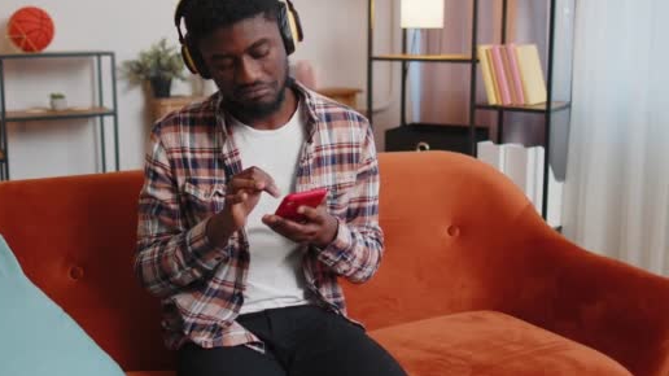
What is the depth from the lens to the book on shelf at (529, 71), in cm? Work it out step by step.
Opposite edges: (526, 44), (538, 104)
Actual span across the line of sight ≈ 24.9 cm
Span in pixels = √((538 − 526)² + (104 − 44)²) = 61 px
Focal length ≈ 840 px
Distance from the camera = focal length × actual span / span in pixels = 840 × 24.9 / 61 = 342.9 cm
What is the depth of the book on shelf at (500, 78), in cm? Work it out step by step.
Opposite edges: (493, 46), (505, 105)
Actual span across the line of sight ≈ 24.7 cm
Span in pixels = √((505 − 493)² + (105 − 46)²) = 60 px
Distance from the camera = focal length × actual span / span in pixels = 840 × 24.7 / 60 = 345.8 cm
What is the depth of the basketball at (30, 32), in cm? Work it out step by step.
Opposite edges: (6, 29), (55, 29)
Actual span across the line of sight ≈ 22.0 cm
Span in pixels = 55 − 6 = 49 px
Distance from the camera = focal length × actual span / span in pixels = 840 × 22.0 / 49 = 377.1 cm
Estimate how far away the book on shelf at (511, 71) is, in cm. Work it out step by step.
Opposite edges: (507, 44), (521, 105)
Actual span across the line of sight ≈ 25.5 cm
Span in pixels = √((521 − 507)² + (105 − 44)²) = 63 px
Distance from the camera = focal length × actual span / span in pixels = 840 × 25.5 / 63 = 340.0 cm
